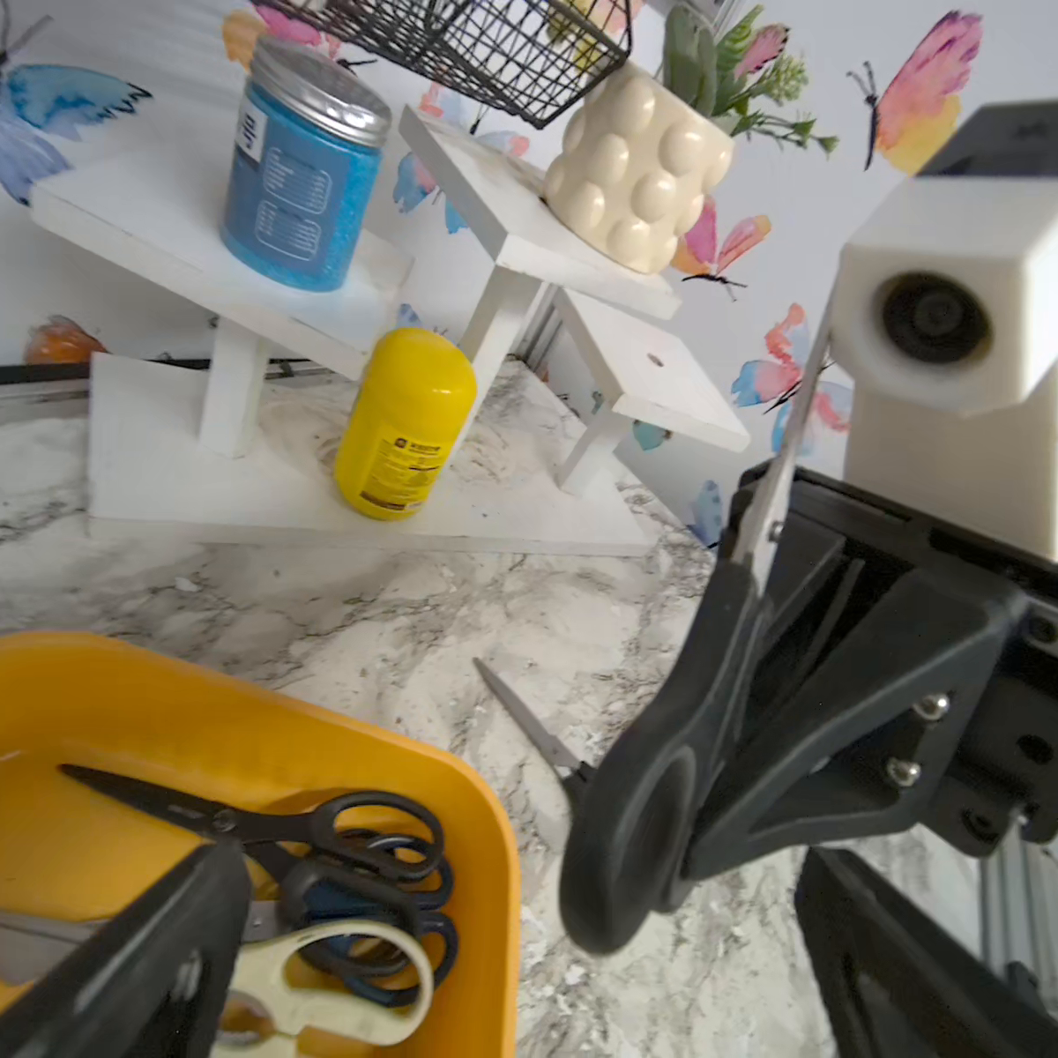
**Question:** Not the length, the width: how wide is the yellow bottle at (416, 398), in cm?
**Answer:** Approximately 6.9 centimeters.

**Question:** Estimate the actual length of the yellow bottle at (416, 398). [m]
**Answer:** Roughly 0.129 meters at its longest.

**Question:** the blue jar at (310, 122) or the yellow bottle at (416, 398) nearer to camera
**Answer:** The blue jar, by the look of it.

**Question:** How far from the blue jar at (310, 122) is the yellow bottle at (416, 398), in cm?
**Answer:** The distance is about 14.7 centimeters.

